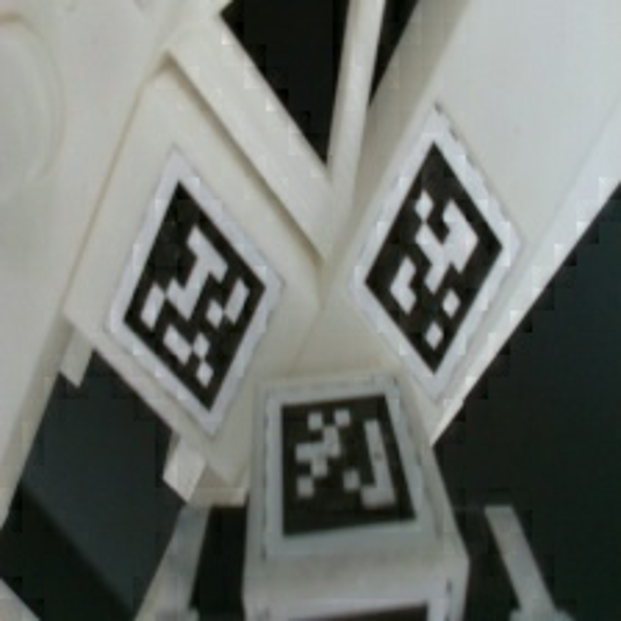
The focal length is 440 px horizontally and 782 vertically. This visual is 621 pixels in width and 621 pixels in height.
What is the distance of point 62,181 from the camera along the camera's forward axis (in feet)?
0.250

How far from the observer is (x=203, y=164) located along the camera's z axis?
7.9cm

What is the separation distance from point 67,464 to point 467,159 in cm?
18.5

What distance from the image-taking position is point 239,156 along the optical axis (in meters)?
0.085

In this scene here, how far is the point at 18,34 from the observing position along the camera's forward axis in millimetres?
68

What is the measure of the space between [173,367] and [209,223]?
0.060 feet

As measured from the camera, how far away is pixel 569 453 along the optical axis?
18.1 centimetres

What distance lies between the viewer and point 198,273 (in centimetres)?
8.3

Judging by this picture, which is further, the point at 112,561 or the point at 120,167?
the point at 112,561

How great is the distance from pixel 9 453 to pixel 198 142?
0.055 m

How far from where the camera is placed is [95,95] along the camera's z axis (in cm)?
7.4

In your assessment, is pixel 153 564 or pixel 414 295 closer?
pixel 414 295

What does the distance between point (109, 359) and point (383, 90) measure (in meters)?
0.067

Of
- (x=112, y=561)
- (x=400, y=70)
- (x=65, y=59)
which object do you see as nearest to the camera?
(x=65, y=59)

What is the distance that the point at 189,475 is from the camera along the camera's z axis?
18.1 cm

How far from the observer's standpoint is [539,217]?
0.086 metres

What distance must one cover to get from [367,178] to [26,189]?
2.41 inches

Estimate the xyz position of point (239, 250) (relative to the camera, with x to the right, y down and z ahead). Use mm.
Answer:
(-14, -6, 83)

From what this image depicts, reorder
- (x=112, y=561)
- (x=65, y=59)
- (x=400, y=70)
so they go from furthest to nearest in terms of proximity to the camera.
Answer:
(x=112, y=561), (x=400, y=70), (x=65, y=59)

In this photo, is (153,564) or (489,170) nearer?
(489,170)

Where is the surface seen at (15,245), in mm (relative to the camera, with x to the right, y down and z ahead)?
(-53, -6, 78)

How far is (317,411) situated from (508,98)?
48 mm

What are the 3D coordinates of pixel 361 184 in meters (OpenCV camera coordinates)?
(0.010, -0.014, 0.091)
